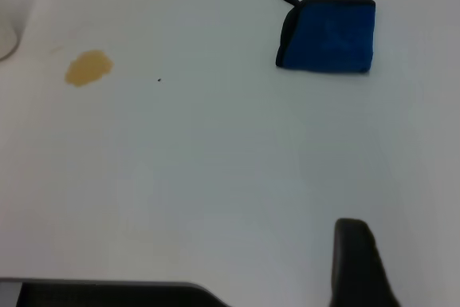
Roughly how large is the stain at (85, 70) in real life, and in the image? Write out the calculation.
Real size: about 5.5 cm
Edges: (70, 83), (104, 55)
Size in pixels = sqrt((104 - 70)^2 + (83 - 55)^2) = 44 px
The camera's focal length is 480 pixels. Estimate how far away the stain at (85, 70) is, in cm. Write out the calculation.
Depth = focal length * real size / size in pixels = 480 * 5.5 / 44 = 60.0 cm
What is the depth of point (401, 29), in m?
0.616
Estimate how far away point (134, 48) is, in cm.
62.9
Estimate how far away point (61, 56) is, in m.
0.630
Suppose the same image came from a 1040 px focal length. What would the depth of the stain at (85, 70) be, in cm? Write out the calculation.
Depth = focal length * real size / size in pixels = 1040 * 5.5 / 44 = 130.0 cm
